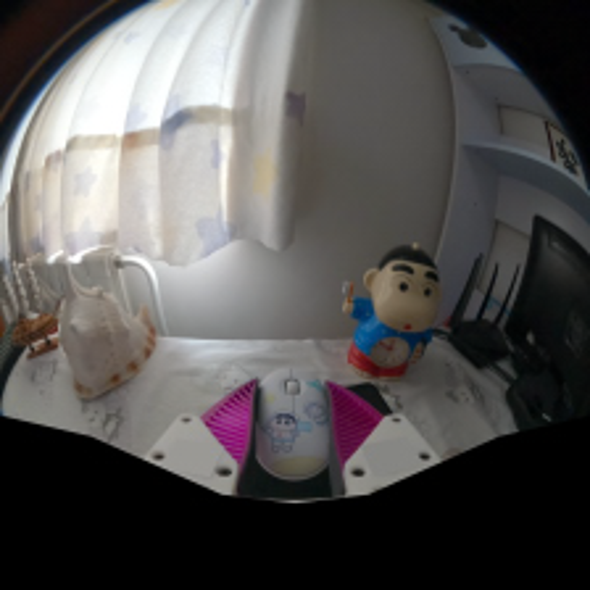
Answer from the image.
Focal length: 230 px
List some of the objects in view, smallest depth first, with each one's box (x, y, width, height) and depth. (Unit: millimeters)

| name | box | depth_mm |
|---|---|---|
| cartoon boy figurine | [342, 242, 98, 137] | 283 |
| black wireless router | [448, 255, 71, 114] | 437 |

